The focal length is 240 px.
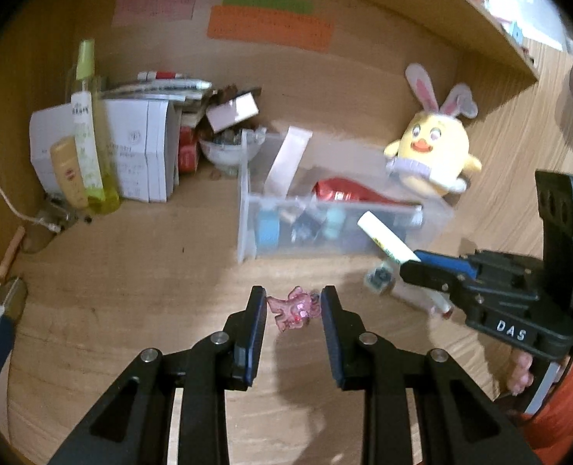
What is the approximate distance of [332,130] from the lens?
1.420 feet

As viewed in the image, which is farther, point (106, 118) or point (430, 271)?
point (106, 118)

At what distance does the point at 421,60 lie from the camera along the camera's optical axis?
0.338 meters

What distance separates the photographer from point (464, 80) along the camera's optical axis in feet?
1.101

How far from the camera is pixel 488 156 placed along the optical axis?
0.330m

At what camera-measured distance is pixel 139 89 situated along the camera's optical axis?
0.724ft

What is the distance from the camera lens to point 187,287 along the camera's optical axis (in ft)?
0.655

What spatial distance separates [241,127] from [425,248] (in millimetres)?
327

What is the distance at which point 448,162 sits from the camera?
345 mm

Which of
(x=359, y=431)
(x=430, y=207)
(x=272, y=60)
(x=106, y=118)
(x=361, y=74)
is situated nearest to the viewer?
(x=359, y=431)

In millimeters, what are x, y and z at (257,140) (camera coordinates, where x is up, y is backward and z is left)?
(125, -306, 40)

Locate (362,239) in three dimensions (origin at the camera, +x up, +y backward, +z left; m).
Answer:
(-0.007, -0.248, -0.082)

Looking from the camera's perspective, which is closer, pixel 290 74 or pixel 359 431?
pixel 359 431

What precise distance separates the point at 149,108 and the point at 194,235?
153 millimetres

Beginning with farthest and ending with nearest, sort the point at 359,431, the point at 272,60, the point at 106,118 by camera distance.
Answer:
the point at 272,60, the point at 106,118, the point at 359,431

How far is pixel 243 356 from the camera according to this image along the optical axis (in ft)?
0.240

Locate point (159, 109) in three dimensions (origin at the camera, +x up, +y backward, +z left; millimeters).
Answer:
(131, -203, 137)

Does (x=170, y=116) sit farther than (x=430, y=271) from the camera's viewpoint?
Yes

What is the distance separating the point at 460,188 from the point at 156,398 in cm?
48.0

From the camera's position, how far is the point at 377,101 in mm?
402

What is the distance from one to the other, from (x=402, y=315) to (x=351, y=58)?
42.1cm

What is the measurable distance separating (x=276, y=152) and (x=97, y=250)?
0.265 m
